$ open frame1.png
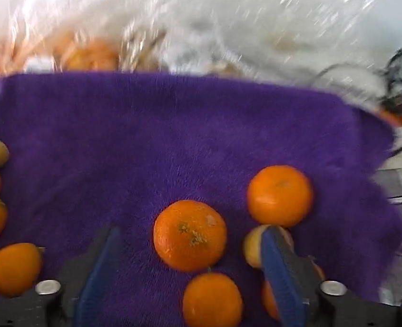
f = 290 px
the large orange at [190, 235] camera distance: 0.152m
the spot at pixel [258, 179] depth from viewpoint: 0.176m
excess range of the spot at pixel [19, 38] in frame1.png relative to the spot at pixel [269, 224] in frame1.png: 0.119m
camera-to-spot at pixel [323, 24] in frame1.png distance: 0.261m
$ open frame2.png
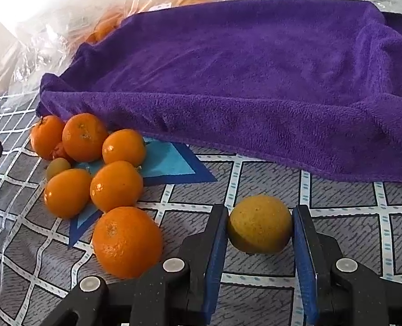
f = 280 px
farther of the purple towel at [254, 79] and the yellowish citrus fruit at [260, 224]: the purple towel
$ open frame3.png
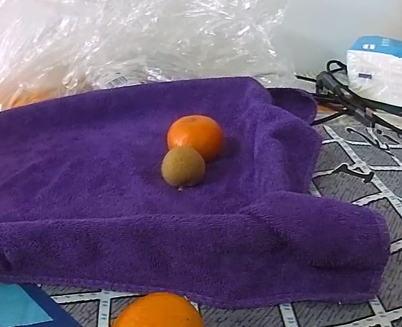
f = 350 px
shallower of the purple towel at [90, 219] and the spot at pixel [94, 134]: the purple towel at [90, 219]
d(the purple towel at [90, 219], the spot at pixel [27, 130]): 0.233m
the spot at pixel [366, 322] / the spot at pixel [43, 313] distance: 0.156m
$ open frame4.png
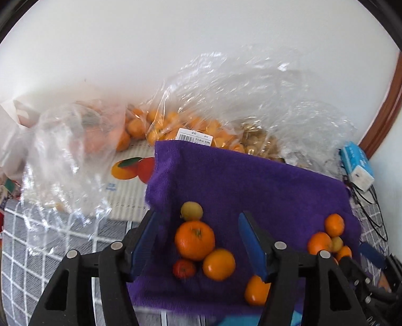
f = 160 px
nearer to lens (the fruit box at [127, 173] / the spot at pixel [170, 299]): the spot at pixel [170, 299]
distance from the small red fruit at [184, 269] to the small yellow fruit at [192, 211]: 0.066m
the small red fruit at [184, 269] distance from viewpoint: 0.136m
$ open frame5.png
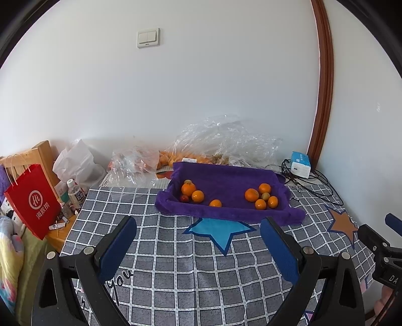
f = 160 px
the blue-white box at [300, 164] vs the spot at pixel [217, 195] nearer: the spot at pixel [217, 195]
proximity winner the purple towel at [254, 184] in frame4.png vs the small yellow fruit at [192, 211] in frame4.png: the small yellow fruit
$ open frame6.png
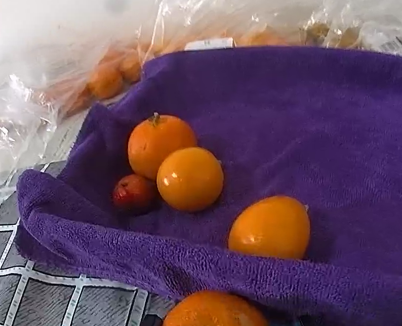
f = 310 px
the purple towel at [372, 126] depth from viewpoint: 0.188m
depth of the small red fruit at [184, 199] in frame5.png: 0.411m
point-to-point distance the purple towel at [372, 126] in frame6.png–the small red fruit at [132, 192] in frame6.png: 0.159m
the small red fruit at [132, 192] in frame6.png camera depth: 0.168m
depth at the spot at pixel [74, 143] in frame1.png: 0.235m
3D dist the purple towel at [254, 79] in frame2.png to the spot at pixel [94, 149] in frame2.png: 0.145m
